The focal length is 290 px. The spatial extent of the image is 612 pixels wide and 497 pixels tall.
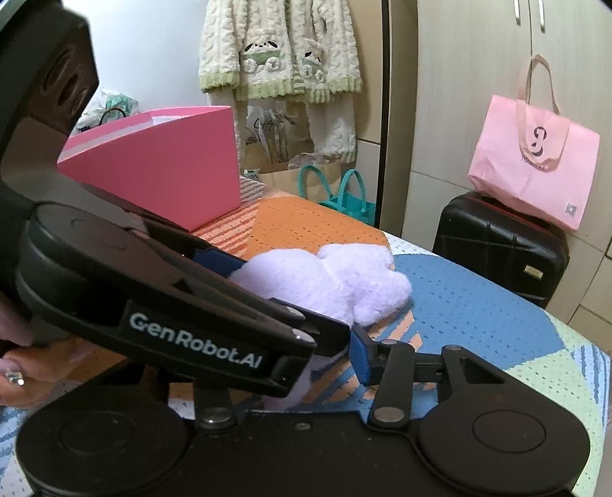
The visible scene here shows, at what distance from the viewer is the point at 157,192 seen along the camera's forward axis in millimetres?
222

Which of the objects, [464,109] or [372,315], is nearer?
[372,315]

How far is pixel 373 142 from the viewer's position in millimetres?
1082

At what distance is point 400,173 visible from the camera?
1069 mm

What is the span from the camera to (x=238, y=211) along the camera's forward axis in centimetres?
30.2

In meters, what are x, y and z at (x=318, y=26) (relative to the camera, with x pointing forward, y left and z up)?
(0.799, -0.046, 0.770)

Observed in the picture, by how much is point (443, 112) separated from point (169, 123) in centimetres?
79.0

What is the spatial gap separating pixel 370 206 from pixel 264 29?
0.687 metres

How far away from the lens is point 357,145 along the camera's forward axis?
1140 millimetres

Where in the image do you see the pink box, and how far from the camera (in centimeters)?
(161,169), 21.7 centimeters

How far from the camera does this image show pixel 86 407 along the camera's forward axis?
4.5cm

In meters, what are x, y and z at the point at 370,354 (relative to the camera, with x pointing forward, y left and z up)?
(0.102, -0.024, -0.039)

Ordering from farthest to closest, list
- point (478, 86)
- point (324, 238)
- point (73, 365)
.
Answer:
point (478, 86), point (324, 238), point (73, 365)

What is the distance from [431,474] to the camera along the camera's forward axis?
36mm

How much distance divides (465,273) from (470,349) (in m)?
0.078

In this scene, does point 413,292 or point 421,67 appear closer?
point 413,292

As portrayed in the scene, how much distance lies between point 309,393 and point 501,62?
86.4cm

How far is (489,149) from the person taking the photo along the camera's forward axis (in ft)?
1.903
